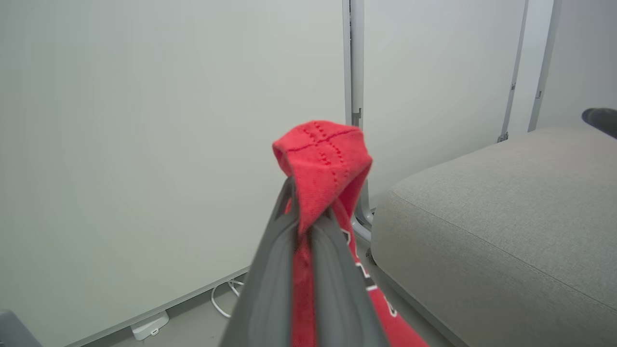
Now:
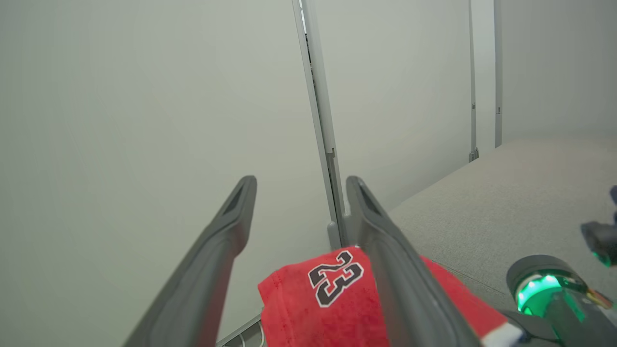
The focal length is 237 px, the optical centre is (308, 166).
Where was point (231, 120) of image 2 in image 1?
[263, 64]
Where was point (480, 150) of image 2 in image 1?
[510, 133]
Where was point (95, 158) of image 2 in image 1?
[131, 85]
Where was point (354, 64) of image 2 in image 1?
[395, 21]
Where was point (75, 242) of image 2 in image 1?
[109, 164]
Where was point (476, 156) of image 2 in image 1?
[504, 138]
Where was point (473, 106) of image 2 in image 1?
[512, 86]
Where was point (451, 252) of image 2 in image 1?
[471, 217]
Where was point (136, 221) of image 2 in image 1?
[166, 153]
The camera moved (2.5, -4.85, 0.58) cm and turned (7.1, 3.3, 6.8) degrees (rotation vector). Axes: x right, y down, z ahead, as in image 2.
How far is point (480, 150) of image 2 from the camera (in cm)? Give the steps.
Match in image 1: (510, 133)
Lens distortion: small
Corrected for the turn = (510, 133) rotated by (-7.1, -3.3, -6.8) degrees = (482, 142)
Shift in y = 142 - 150 = -8 px, too small to triangulate
Depth ≈ 135.1 cm
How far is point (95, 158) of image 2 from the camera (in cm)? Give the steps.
Match in image 1: (131, 85)
Lens distortion: too large to triangulate
Depth ≈ 47.2 cm
